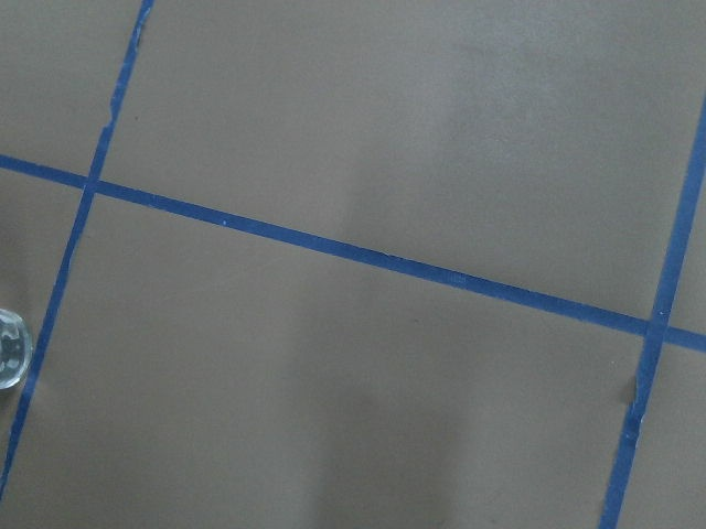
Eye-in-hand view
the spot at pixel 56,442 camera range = 372 mm
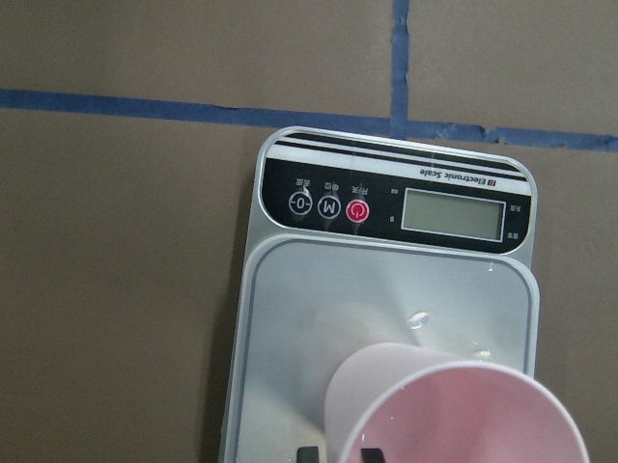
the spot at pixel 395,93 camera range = 253 mm
